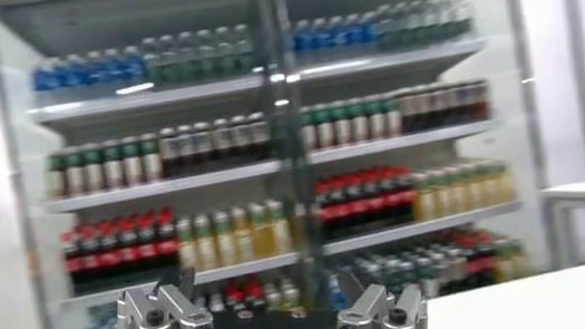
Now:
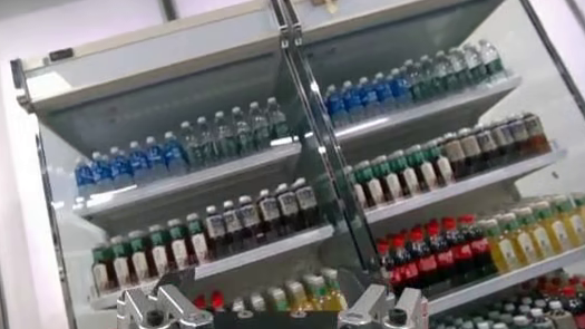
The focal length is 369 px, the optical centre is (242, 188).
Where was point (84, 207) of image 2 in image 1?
[40, 113]
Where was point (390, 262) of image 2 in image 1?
[326, 201]
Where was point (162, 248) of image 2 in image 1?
[117, 163]
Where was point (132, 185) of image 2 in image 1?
[90, 97]
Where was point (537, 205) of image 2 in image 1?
[465, 167]
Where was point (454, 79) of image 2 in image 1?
[423, 33]
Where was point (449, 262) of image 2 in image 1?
[377, 207]
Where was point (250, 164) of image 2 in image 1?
[210, 91]
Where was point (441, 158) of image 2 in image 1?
[393, 112]
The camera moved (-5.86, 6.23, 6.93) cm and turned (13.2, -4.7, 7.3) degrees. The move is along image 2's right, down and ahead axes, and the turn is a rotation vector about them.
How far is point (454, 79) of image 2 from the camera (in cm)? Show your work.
Match in image 1: (423, 33)
Lens distortion: small
With the camera's turn undone = (423, 33) rotated by (-13.2, 4.7, -7.3) degrees = (431, 99)
Disparity in x = 431 - 454 = -23 px
Pixels from centre = 431 - 242 = 189 px
Depth = (focal length * move right - pixels from centre * move ahead) / disparity = (369 * (-5.86) - 189 * 6.93) / (-23) = (-2162.34 - 1309.77) / (-23) = -3472.11 / (-23) = 151.0 cm
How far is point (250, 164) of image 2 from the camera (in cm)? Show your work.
Match in image 1: (210, 91)
Lens distortion: small
With the camera's turn undone = (210, 91) rotated by (-13.2, 4.7, -7.3) degrees = (235, 181)
Disparity in y = 181 - 164 = 17 px
Pixels from centre = 181 - 188 = -7 px
Depth = (focal length * move down - pixels from centre * move ahead) / disparity = (369 * 6.23 - (-7) * 6.93) / 17 = (2298.87 - (-48.51)) / 17 = 2347.38 / 17 = 138.1 cm
